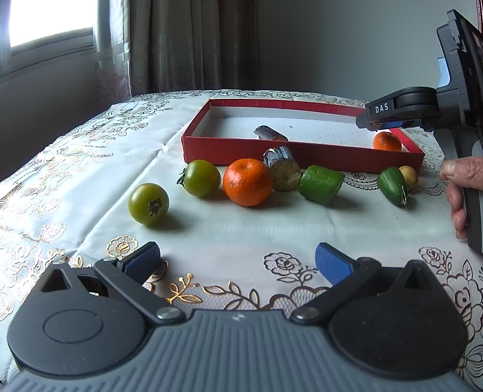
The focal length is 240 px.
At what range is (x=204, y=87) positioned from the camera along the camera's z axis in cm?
96.6

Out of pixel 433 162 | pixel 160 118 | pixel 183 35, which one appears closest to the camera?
pixel 433 162

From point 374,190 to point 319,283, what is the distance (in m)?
0.147

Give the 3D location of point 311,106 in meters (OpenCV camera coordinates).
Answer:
(0.129, -0.164, 0.399)

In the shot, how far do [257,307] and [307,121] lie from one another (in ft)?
1.152

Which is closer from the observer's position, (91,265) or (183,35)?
(91,265)

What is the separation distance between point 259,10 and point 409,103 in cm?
135.4

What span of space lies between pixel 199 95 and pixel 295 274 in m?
0.554

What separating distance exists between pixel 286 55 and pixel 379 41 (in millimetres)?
533

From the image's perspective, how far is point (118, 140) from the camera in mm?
344

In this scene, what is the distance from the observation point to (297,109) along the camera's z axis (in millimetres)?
401

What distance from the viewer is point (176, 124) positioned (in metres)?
0.391

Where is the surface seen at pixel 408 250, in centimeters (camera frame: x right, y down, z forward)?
(13.9, 4.7, 15.8)

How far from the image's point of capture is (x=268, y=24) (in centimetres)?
108.9

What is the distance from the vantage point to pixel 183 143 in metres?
0.254

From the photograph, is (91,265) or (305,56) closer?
(91,265)

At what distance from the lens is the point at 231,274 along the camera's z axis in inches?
5.87

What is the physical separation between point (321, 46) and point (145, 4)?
35.49 inches

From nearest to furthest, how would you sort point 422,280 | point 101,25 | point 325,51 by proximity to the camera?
1. point 422,280
2. point 101,25
3. point 325,51

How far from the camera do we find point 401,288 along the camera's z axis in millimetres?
64

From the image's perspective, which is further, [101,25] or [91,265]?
[101,25]

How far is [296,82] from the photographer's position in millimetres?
1196

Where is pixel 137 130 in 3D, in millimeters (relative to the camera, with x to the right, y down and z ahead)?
(-184, -116, 378)
